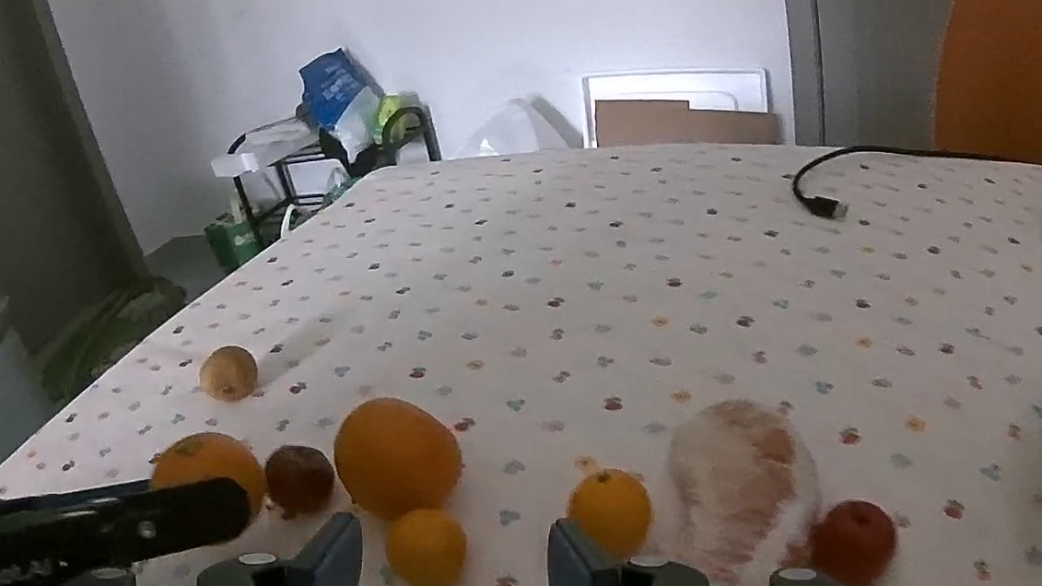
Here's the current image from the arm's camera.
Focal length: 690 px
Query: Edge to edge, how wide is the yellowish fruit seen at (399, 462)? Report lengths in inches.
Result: 1.6 inches
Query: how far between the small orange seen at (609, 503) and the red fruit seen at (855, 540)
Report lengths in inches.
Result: 2.8 inches
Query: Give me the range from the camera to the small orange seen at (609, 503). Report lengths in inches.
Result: 7.4 inches
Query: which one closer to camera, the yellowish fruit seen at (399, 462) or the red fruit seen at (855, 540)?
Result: the red fruit
